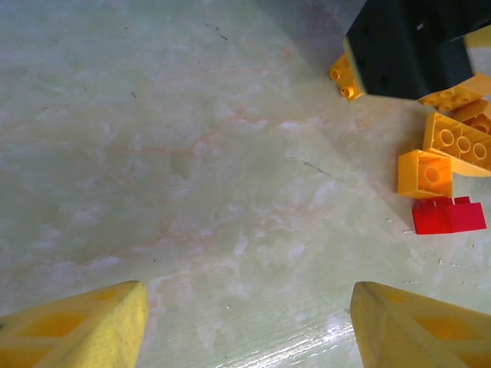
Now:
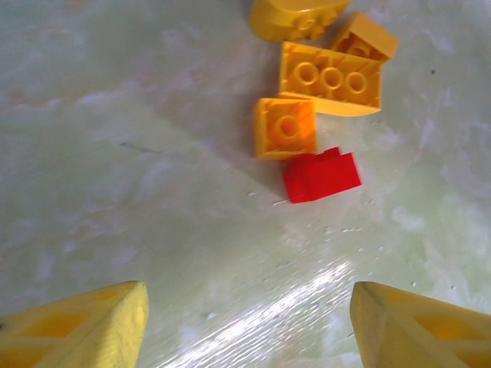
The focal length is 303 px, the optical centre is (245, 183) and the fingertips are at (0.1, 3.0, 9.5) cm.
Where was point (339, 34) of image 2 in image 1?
[467, 113]
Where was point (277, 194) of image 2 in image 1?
[407, 224]
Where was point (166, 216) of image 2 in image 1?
[328, 225]
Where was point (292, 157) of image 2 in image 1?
[429, 198]
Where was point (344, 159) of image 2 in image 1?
[475, 206]
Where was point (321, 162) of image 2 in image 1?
[455, 206]
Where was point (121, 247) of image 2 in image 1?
[295, 242]
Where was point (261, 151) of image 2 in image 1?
[414, 188]
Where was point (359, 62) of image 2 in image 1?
[482, 136]
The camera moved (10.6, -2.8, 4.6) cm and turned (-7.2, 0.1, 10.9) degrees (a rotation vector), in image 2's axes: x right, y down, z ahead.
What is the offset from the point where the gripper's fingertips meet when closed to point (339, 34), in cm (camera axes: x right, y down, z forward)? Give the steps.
In image 1: (467, 113)
Lens distortion: small
Corrected for the turn = (467, 113) rotated by (7.2, -0.1, -10.9) degrees = (455, 28)
Shift in x = 455 - 339 = 116 px
Pixels from centre = 455 - 245 = 210 px
Depth = (focal length × move right - pixels from centre × move ahead) / shift = (303 × 10.6 - 210 × 4.6) / 116 = (3211.8 - 966) / 116 = 2245.8 / 116 = 19.4 cm
Right of the camera ≈ 6.1 cm
Down from the camera ≈ -9.8 cm
Offset = (right, down, depth) - fingertips = (6.1, -9.8, 19.4) - (0.1, 3.0, 9.5) = (6.0, -12.8, 9.9) cm
Is that point where the fingertips would close? no
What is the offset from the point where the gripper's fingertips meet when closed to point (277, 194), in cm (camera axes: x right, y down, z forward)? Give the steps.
In image 1: (407, 224)
Lens distortion: small
Corrected for the turn = (407, 224) rotated by (7.2, -0.1, -10.9) degrees = (407, 155)
Shift in x = 407 - 277 = 130 px
Pixels from centre = 407 - 245 = 162 px
Depth = (focal length × move right - pixels from centre × move ahead) / shift = (303 × 10.6 - 162 × 4.6) / 130 = (3211.8 - 745.2) / 130 = 2466.6 / 130 = 19.0 cm
Right of the camera = (x - centre x) × depth / focal length = (277 - 245) × 19.0 / 303 = 2.0 cm
Down from the camera = (y - centre y) × depth / focal length = (194 - 183) × 19.0 / 303 = 0.7 cm
Offset = (right, down, depth) - fingertips = (2.0, 0.7, 19.0) - (0.1, 3.0, 9.5) = (1.9, -2.3, 9.5) cm
Is that point where the fingertips would close? no
